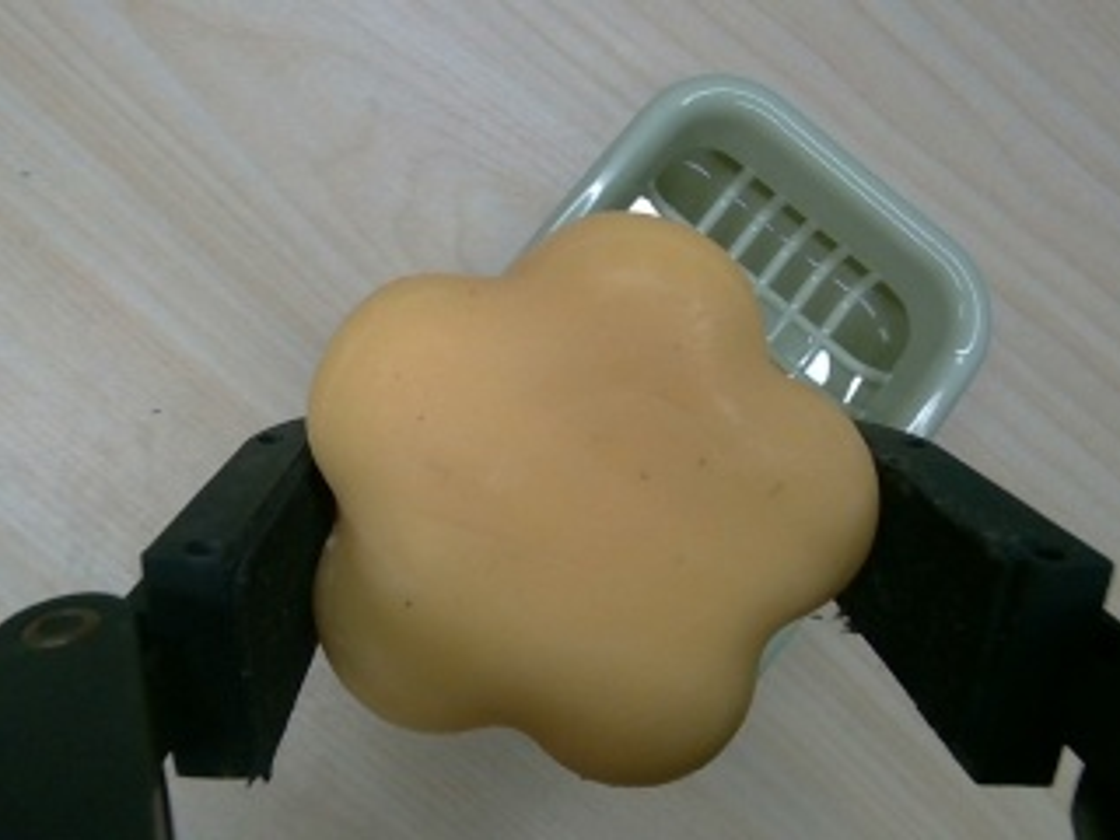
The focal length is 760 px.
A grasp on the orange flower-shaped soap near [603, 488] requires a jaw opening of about 0.06 metres.
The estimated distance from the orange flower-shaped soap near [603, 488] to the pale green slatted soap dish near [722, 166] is 0.11 metres.
